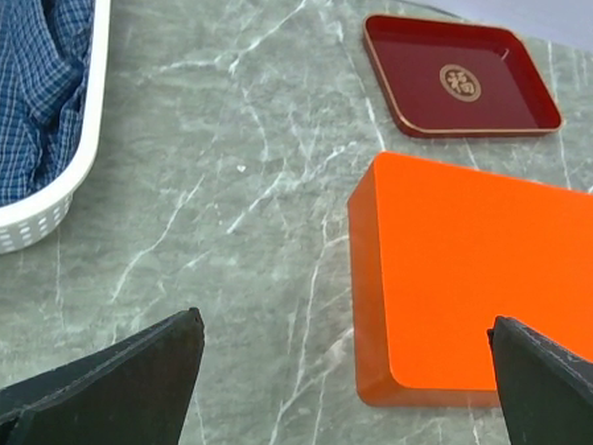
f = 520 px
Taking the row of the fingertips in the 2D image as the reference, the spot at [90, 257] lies above it.
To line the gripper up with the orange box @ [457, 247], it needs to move 7.7cm to the right.
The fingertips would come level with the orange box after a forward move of 19.6cm.
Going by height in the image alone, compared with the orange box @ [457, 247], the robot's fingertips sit lower.
